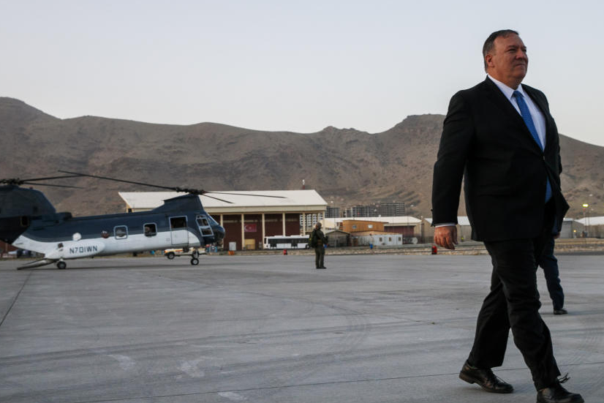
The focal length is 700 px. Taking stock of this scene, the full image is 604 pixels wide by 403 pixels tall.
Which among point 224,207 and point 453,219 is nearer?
point 453,219

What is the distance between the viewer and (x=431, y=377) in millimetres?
4793

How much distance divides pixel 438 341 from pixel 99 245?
25.2 meters

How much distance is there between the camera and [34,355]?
6.20 metres

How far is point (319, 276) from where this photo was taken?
1944 cm

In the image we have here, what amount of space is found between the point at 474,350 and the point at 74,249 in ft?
89.2

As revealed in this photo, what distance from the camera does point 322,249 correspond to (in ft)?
81.0

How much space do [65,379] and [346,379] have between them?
2042 millimetres

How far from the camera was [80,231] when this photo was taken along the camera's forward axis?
97.0 ft

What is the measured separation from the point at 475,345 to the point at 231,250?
68.3 metres

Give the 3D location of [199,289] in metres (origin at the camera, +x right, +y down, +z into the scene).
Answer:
(-2.12, 1.83, 14.39)

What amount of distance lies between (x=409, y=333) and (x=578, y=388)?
2.74 meters

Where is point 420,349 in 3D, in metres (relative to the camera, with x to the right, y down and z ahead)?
(1.01, 1.26, 5.91)

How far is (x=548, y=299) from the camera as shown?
10.5 meters

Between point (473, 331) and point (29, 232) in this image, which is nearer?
point (473, 331)

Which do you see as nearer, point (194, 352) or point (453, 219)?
point (453, 219)

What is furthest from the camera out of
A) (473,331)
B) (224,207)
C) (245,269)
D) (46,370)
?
(224,207)

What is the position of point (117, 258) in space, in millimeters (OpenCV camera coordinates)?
(-14832, 4585, 55926)

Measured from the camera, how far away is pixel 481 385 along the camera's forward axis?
435cm

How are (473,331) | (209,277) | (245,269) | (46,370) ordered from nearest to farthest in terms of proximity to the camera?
(46,370), (473,331), (209,277), (245,269)

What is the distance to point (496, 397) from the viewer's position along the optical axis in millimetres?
4204

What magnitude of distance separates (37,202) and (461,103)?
2766 centimetres

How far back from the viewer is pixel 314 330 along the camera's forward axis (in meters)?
7.44
